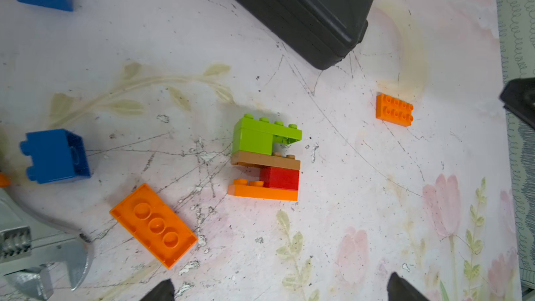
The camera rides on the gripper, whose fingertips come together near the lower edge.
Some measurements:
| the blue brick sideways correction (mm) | left 148 |
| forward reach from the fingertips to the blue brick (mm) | 70 |
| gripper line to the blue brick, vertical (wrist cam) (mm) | up 29 |
